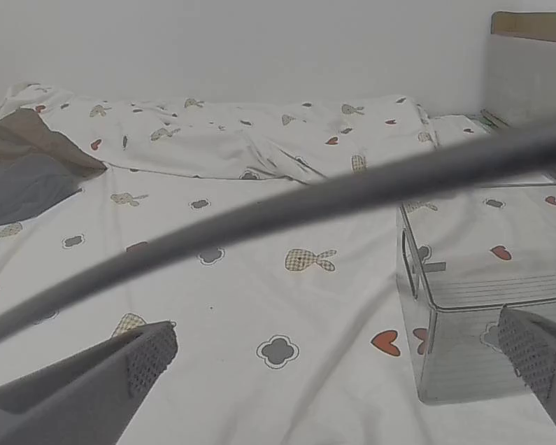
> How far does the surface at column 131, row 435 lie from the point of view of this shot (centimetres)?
Roughly 34.3 centimetres from the viewpoint.
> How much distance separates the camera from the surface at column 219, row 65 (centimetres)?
Close to 130.1 centimetres.
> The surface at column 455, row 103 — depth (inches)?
The depth is 49.6 inches.
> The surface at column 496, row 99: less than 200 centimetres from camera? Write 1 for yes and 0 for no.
1
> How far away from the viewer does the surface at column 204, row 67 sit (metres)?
Maybe 1.313 metres.
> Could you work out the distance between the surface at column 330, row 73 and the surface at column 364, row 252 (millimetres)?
It's about 904 millimetres.
